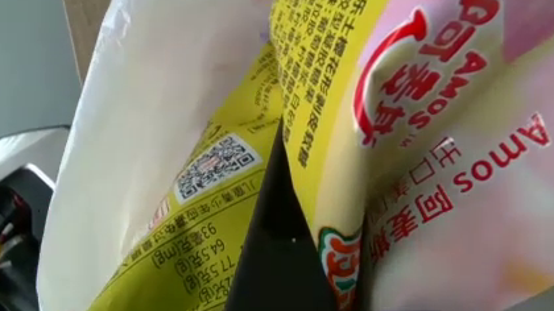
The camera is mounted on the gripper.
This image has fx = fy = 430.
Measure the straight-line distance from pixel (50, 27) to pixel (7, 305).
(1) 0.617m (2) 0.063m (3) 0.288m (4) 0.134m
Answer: (1)
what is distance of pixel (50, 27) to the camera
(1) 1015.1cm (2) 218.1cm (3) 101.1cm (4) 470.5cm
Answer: (3)
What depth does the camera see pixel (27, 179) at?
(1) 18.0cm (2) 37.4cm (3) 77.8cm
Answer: (3)
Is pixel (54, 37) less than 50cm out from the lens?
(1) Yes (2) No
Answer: (2)
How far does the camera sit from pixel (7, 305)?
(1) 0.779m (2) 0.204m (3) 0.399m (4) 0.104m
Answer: (1)
